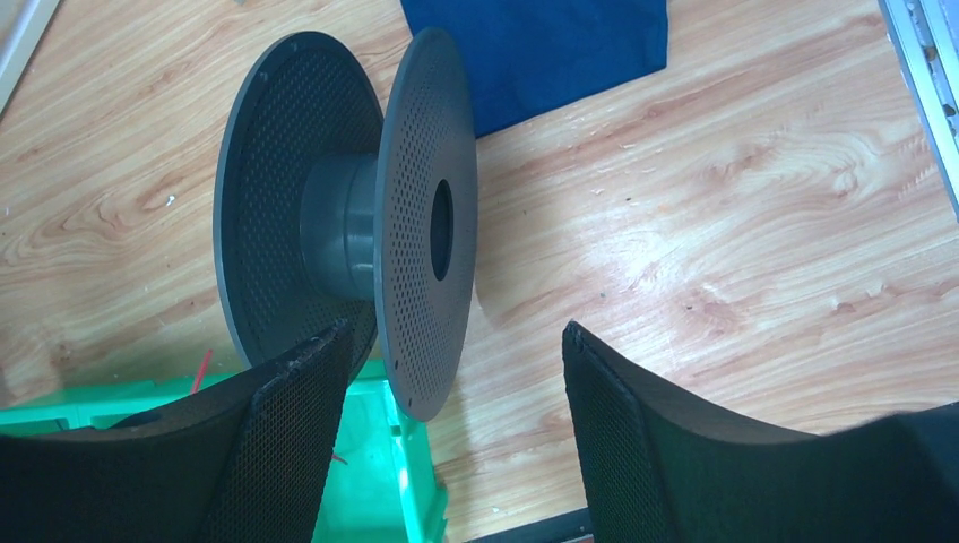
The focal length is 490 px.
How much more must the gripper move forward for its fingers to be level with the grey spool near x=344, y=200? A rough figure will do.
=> Roughly 9 centimetres.
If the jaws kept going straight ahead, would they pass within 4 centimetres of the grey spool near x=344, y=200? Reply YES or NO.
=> NO
